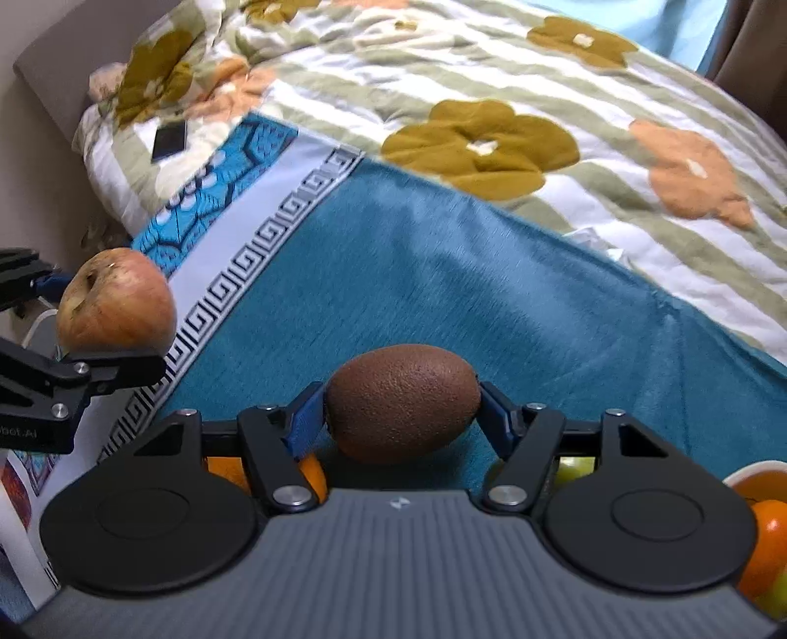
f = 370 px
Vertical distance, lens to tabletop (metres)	0.184
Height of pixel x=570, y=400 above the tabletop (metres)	0.000
